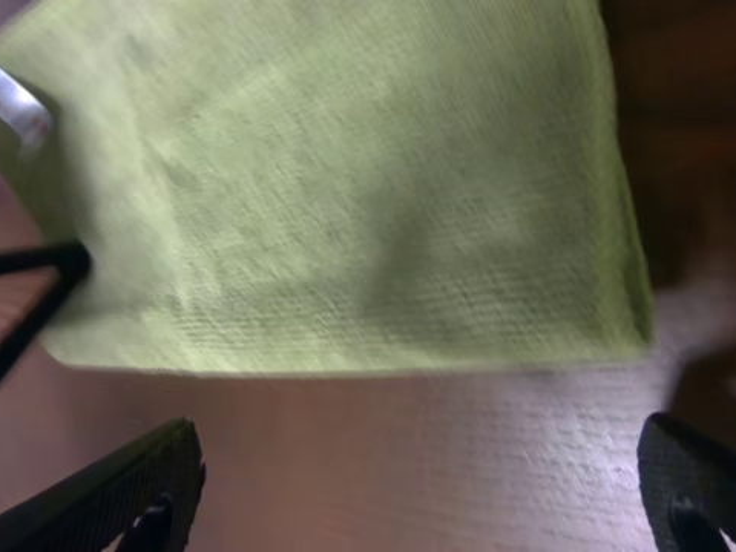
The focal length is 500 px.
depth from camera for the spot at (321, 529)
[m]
0.186 meters
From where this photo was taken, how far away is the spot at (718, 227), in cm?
8.4 centimeters
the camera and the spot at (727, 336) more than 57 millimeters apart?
yes
